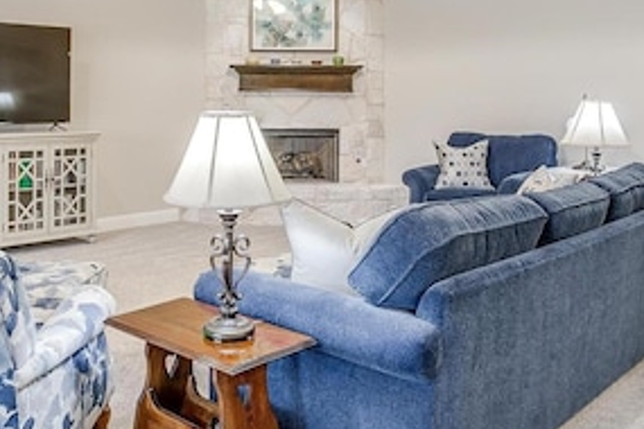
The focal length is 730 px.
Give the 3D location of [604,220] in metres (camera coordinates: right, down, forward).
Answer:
(1.13, 0.01, 3.12)

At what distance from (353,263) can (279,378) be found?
0.47 metres

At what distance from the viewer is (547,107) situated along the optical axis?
6.43m

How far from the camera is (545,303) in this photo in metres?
2.61

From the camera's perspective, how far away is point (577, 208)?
9.36 feet

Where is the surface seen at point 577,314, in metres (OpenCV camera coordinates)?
(0.92, 0.35, 2.87)

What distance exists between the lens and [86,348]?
2445mm

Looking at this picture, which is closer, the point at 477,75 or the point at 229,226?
the point at 229,226

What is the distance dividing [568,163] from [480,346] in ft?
14.7

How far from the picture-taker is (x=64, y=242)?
19.2 feet

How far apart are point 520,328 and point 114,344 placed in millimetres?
2040

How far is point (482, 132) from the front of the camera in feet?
22.5

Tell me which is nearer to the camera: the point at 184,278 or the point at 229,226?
the point at 229,226

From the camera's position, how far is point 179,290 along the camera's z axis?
15.2 ft

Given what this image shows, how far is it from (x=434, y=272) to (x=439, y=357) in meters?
0.23

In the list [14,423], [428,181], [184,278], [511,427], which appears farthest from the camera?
[428,181]

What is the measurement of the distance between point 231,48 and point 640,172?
173 inches

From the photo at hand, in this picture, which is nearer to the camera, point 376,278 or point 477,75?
point 376,278

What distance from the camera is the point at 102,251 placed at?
5.62m

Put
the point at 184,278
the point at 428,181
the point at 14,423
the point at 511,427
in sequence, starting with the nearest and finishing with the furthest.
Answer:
the point at 14,423 < the point at 511,427 < the point at 184,278 < the point at 428,181

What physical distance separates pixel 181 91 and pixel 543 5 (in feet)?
11.0

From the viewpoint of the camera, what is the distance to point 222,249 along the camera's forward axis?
7.13 feet

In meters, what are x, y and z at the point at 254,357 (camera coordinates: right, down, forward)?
(-0.18, 0.37, 1.99)
